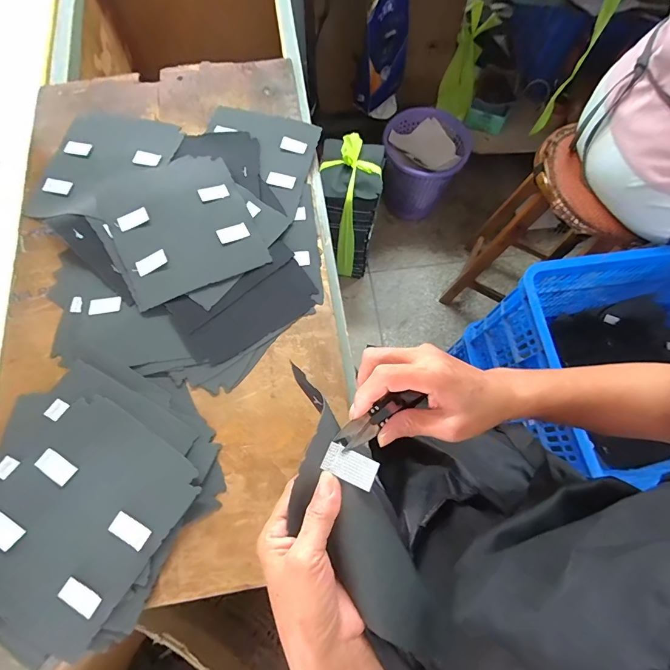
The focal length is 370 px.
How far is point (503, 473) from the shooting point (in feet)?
1.272

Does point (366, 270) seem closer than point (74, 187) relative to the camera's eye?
No

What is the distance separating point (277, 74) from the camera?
612 millimetres

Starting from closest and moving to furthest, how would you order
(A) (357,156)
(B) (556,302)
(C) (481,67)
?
(B) (556,302)
(A) (357,156)
(C) (481,67)

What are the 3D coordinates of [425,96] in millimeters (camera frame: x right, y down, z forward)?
(402, -1066, 1634)

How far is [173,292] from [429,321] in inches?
40.44

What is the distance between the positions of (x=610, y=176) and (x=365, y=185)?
20.99 inches

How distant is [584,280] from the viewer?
2.461ft

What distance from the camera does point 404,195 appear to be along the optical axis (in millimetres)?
1339

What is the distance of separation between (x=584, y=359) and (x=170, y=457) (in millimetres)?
922

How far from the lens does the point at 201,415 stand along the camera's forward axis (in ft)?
1.348

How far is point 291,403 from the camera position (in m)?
0.418

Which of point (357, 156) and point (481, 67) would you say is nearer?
point (357, 156)

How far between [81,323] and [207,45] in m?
0.952

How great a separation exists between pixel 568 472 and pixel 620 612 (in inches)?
11.58

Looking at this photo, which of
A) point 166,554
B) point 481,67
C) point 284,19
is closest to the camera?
point 166,554

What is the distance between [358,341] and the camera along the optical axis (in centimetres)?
125.9

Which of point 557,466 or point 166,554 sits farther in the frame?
point 557,466

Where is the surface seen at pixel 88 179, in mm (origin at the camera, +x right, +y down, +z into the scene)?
(-341, -215, 507)

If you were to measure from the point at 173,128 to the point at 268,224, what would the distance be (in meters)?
0.239

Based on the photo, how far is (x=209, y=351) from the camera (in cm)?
42.6

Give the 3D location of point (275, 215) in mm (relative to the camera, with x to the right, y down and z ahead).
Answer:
(-79, -161, 490)

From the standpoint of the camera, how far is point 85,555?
1.142 ft
